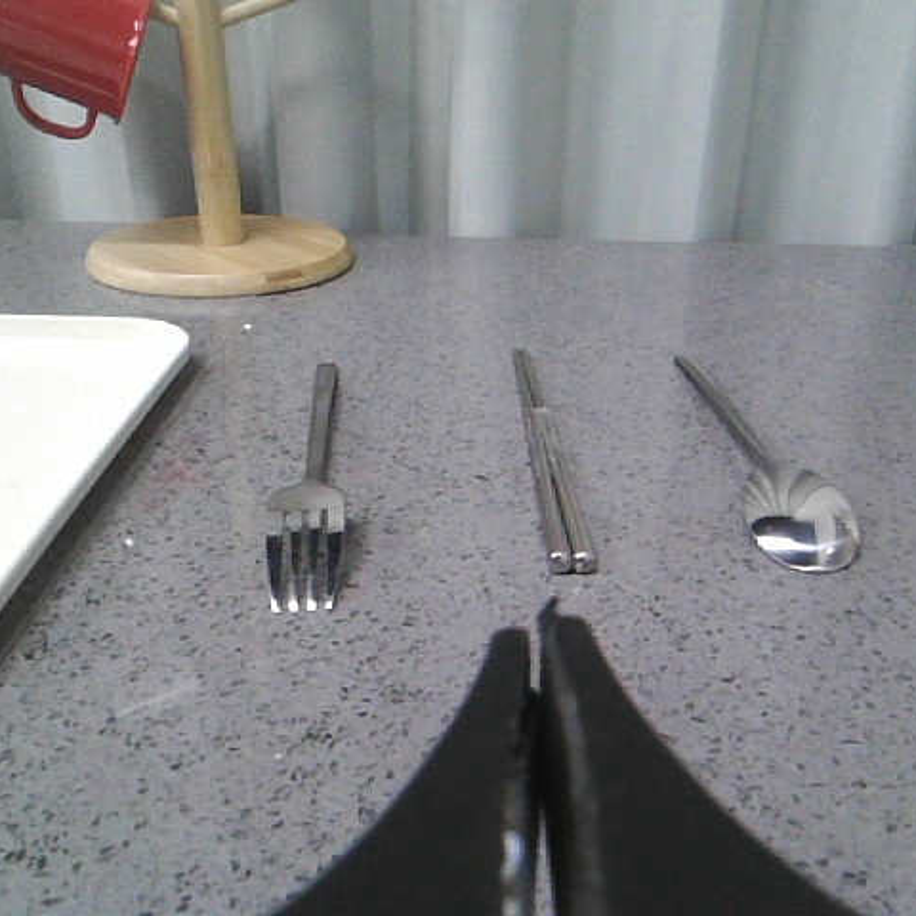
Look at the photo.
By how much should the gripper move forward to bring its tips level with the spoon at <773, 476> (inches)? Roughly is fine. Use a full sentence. Depth-wise, along the approach, the spoon at <773, 476> lies in front of the fingers by 8 inches.
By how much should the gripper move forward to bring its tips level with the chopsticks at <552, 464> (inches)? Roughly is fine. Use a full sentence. Depth-wise, along the approach, the chopsticks at <552, 464> lies in front of the fingers by 9 inches.
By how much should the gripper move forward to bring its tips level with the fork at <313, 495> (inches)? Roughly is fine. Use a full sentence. Depth-wise, along the approach, the fork at <313, 495> lies in front of the fingers by 7 inches.
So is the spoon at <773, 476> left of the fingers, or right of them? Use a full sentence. In this image, the spoon at <773, 476> sits on the gripper's right.
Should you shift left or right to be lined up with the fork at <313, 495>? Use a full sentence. To bring the tool in line with the fork at <313, 495>, nudge it left.
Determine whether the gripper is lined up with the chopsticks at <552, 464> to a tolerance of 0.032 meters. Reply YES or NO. NO
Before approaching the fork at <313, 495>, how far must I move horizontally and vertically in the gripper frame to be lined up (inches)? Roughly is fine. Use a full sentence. Aligning the claw with the fork at <313, 495> in the gripper's own frame takes 3 inches left and 2 inches down.
